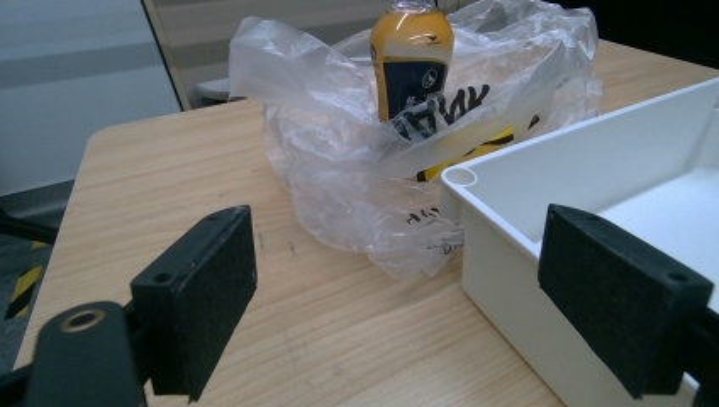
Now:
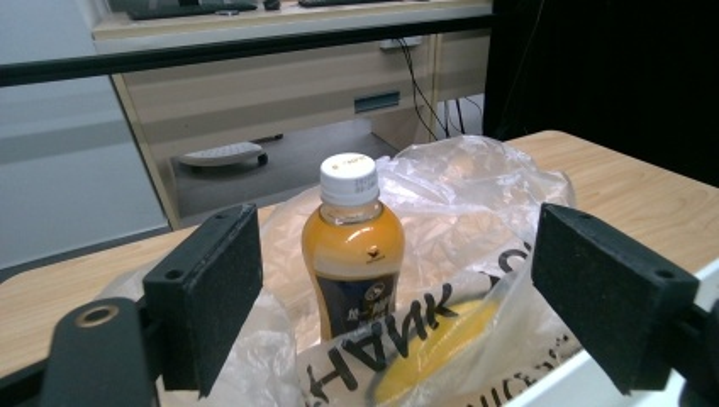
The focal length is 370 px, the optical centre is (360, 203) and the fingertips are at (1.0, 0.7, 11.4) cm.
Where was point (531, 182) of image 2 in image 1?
[559, 18]
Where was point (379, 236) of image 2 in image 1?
[436, 25]
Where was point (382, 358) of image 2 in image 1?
[434, 130]
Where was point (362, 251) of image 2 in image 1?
[422, 34]
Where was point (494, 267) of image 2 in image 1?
[523, 76]
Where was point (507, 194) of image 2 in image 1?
[538, 26]
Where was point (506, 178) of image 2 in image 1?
[537, 15]
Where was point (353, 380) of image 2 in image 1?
[411, 142]
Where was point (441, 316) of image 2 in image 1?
[479, 105]
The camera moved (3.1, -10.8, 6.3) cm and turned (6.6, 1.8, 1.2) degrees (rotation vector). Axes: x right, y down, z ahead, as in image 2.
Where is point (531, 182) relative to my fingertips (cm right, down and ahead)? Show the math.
Same point in image 1: (559, 18)
Lens distortion: small
With the camera's turn undone = (559, 18) rotated by (-6.6, -1.8, -1.2) degrees = (532, 67)
Disparity in y = 67 - 182 = -115 px
Pixels from centre = 67 - 203 = -136 px
Depth = (focal length * move down - pixels from centre * move ahead) / disparity = (370 * (-10.8) - (-136) * 6.3) / (-115) = (-3996 - (-856.8)) / (-115) = -3139.2 / (-115) = 27.3 cm
Right of the camera ≈ 12.8 cm
Down from the camera ≈ -1.6 cm
From the fingertips = (right, down, depth) - fingertips = (12.8, -1.6, 27.3) - (1.0, 0.7, 11.4) = (11.8, -2.3, 15.9) cm
Between the fingers? no
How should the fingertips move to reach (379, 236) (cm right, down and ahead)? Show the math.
Same point in image 1: (436, 25)
Lens distortion: small
With the camera's turn undone = (436, 25) rotated by (-6.6, -1.8, -1.2) degrees = (418, 74)
Disparity in y = 74 - 236 = -162 px
Pixels from centre = 74 - 203 = -129 px
Depth = (focal length * move down - pixels from centre * move ahead) / disparity = (370 * (-10.8) - (-129) * 6.3) / (-162) = (-3996 - (-812.7)) / (-162) = -3183.3 / (-162) = 19.7 cm
Right of the camera = (x - centre x) * depth / focal length = (379 - 360) * 19.7 / 370 = 1.0 cm
Down from the camera = (y - centre y) * depth / focal length = (236 - 203) * 19.7 / 370 = 1.8 cm
From the fingertips = (right, down, depth) - fingertips = (1.0, 1.8, 19.7) - (1.0, 0.7, 11.4) = (0.0, 1.1, 8.3) cm
Between the fingers? no
